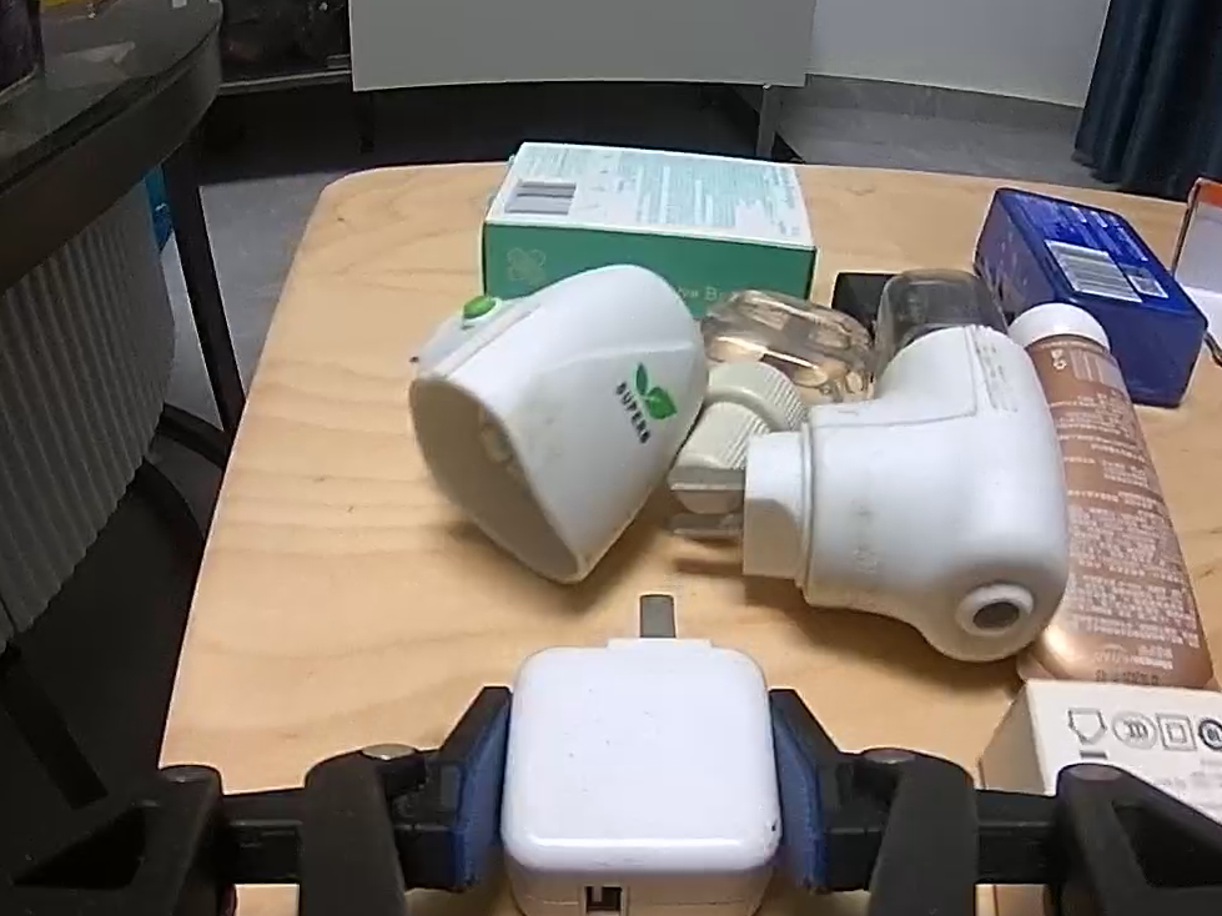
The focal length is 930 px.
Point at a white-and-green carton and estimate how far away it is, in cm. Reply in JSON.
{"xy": [717, 224], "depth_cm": 26.5}
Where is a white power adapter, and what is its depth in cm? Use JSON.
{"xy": [640, 815], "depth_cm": 12.1}
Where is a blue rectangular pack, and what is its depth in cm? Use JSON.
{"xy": [1042, 246], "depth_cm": 27.3}
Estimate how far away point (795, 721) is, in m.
0.13
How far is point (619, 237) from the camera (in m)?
0.26
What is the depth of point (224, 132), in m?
1.33
